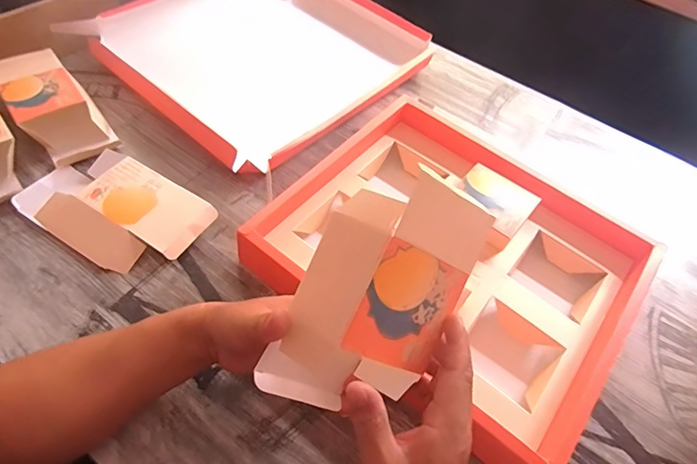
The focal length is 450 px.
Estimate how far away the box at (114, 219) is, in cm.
53.8
